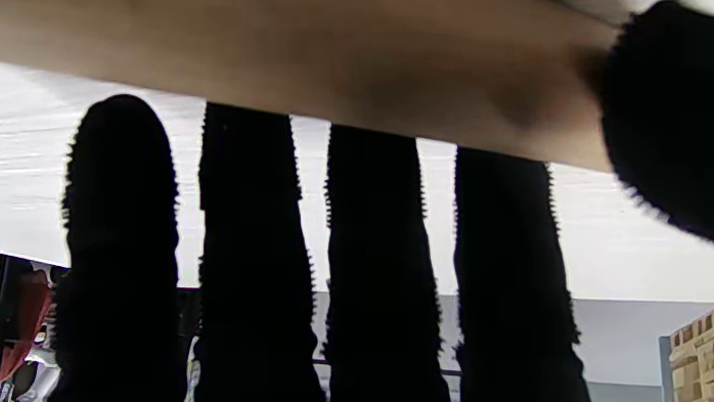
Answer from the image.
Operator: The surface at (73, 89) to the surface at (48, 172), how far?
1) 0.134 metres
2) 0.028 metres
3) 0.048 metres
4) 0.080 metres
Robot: 4) 0.080 metres
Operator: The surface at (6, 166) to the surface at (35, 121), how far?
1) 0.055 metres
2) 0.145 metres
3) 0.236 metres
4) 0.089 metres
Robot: 1) 0.055 metres
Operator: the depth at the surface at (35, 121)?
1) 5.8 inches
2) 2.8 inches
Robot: 1) 5.8 inches
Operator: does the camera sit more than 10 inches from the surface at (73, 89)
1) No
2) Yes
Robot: 1) No
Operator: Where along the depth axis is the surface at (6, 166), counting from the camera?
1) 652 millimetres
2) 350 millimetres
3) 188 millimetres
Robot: 3) 188 millimetres
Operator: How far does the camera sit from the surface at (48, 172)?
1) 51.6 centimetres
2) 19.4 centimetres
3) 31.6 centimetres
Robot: 2) 19.4 centimetres
